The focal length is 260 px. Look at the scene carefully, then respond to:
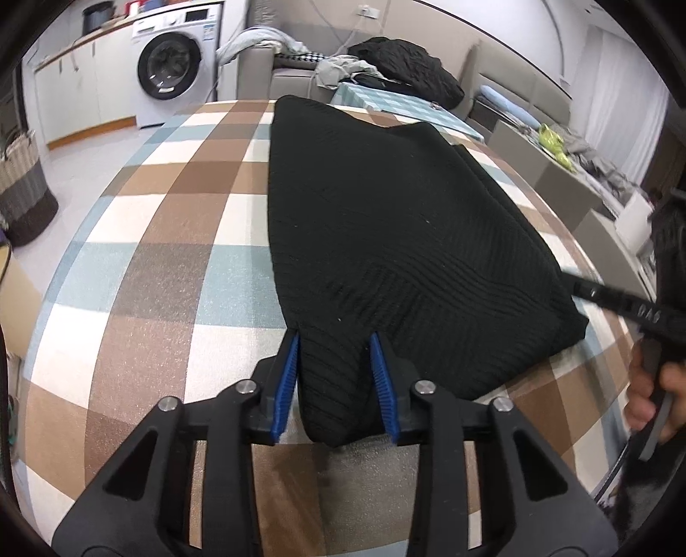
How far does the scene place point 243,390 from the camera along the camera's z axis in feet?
0.245

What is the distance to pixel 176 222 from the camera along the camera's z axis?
0.200 meters

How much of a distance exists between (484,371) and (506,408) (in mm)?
93

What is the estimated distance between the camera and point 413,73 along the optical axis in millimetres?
1367

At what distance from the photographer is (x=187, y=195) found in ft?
0.741

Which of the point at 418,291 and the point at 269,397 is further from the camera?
the point at 418,291

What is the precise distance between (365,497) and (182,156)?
38.3cm

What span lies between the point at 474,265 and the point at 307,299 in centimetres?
13.8

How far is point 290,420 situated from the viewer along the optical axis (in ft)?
0.408

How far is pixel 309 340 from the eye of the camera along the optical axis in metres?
0.127

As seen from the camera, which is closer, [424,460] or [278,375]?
[424,460]

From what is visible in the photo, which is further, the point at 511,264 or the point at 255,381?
the point at 511,264

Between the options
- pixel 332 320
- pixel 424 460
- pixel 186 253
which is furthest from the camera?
pixel 186 253

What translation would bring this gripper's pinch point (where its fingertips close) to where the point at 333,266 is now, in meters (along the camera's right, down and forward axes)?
(0.000, -0.038, 0.040)

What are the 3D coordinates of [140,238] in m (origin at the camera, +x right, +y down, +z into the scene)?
(-0.166, -0.029, 0.181)

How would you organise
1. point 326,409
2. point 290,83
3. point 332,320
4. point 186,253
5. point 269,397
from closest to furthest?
point 269,397
point 326,409
point 332,320
point 186,253
point 290,83

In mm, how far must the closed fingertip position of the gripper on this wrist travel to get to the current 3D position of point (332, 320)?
13

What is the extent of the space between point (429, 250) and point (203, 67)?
1.984 metres

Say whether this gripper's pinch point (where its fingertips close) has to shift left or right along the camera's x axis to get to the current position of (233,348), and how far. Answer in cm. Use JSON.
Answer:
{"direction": "left", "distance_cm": 6.0}

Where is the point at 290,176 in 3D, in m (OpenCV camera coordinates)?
(-0.041, -0.087, 0.231)

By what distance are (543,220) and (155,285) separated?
0.564 metres

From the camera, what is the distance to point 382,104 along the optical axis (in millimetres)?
1085

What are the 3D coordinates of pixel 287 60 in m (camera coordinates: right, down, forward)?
(-0.326, -1.443, 1.359)

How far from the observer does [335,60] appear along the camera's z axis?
1310 mm

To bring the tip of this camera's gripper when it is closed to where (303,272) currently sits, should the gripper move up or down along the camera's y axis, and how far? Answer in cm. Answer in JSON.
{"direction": "up", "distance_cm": 3.4}

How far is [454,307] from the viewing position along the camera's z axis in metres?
0.167

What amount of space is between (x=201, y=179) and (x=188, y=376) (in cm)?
20.7
